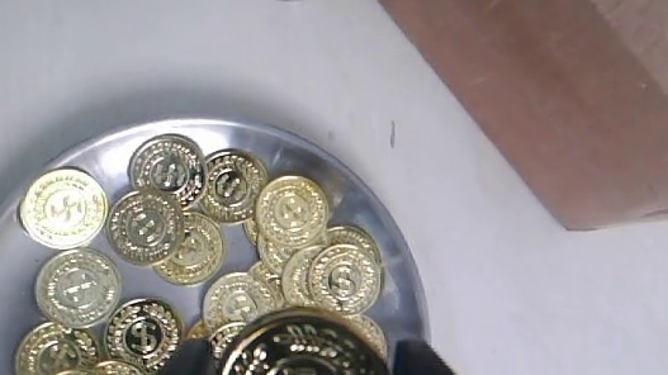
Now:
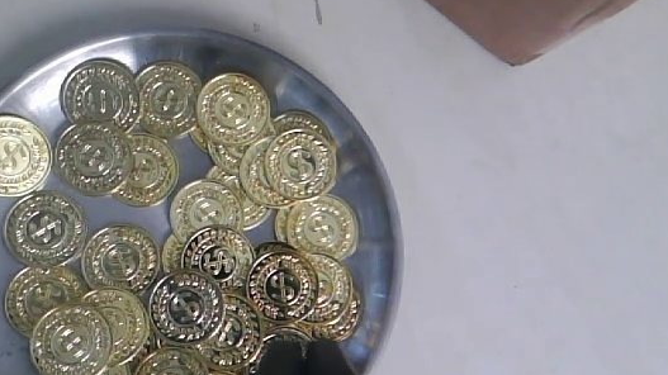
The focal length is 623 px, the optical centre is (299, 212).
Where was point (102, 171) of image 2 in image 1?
[149, 242]
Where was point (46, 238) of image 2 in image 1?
[77, 297]
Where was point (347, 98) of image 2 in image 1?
[403, 225]
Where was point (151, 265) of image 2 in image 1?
[172, 347]
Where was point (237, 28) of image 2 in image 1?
[313, 134]
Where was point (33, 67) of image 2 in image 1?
[112, 128]
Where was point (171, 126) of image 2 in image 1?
[228, 213]
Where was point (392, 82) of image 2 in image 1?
[449, 220]
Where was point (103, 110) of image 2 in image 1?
[167, 184]
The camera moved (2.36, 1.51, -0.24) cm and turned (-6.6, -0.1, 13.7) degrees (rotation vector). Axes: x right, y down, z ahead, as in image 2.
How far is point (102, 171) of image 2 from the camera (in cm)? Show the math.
Same point in image 1: (149, 242)
Lens distortion: small
Without the rotation = (149, 242) rotated by (6.6, 0.1, -13.7) degrees = (153, 205)
Parallax in x = 153 - 102 = 51 px
Pixels from centre = 153 - 299 = -146 px
Depth = (focal length × move right - pixels from centre × move ahead) / parallax = (623 × 2.36 - (-146) × (-0.24)) / 51 = (1470.28 - 35.04) / 51 = 1435.24 / 51 = 28.1 cm
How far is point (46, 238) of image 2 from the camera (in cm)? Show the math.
Same point in image 1: (77, 297)
Lens distortion: small
Without the rotation = (77, 297) rotated by (6.6, 0.1, -13.7) degrees = (99, 275)
Parallax in x = 99 - 46 = 53 px
Pixels from centre = 99 - 299 = -200 px
Depth = (focal length × move right - pixels from centre × move ahead) / parallax = (623 × 2.36 - (-200) × (-0.24)) / 53 = (1470.28 - 48) / 53 = 1422.28 / 53 = 26.8 cm
